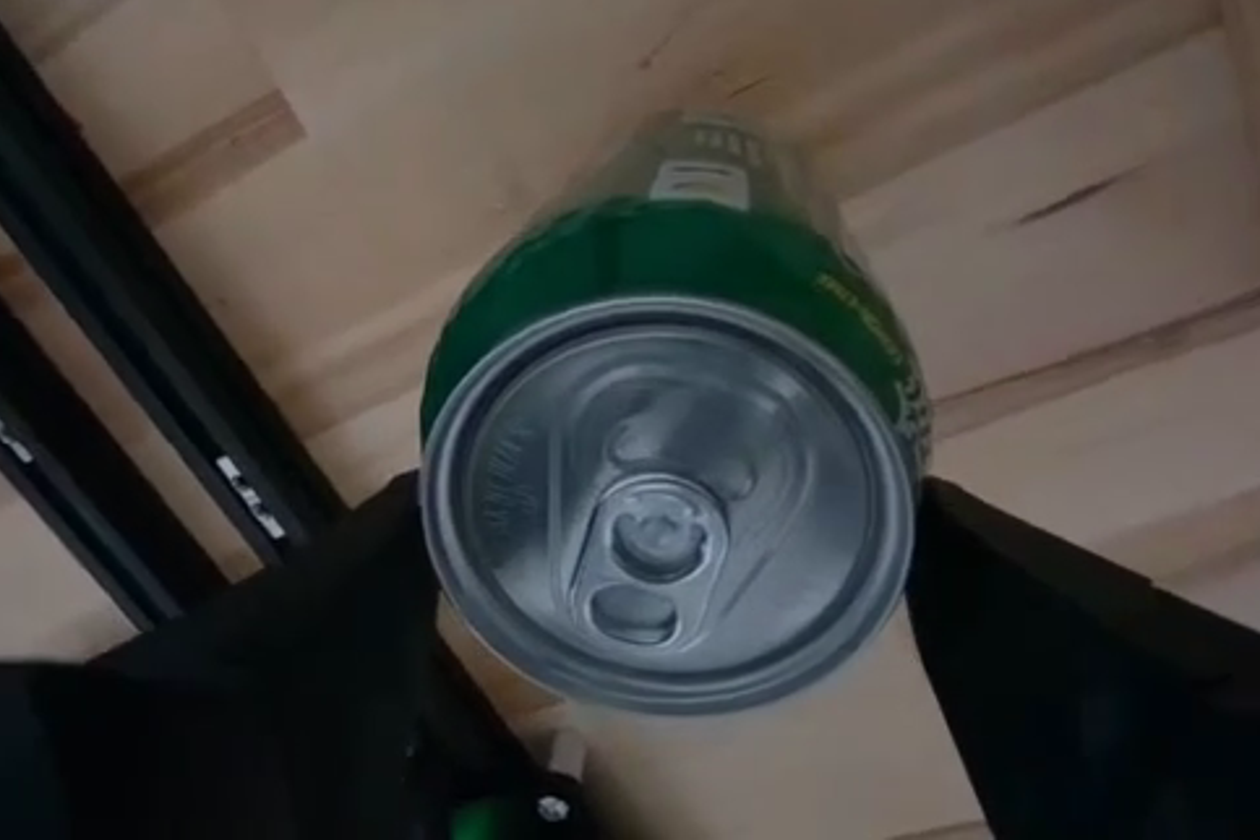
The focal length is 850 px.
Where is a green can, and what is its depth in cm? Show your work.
Position in the image: (679, 421)
Opposite edges: (512, 247), (851, 654)
Apparent span = √((851 − 512)² + (654 − 247)²) = 530 px
Real span ≈ 6.0 cm
Distance = focal length × real span ÷ apparent span = 850 × 6.0 ÷ 530 = 9.6 cm
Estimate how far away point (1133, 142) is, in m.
0.183
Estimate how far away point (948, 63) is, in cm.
18.2
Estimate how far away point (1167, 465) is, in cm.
21.3
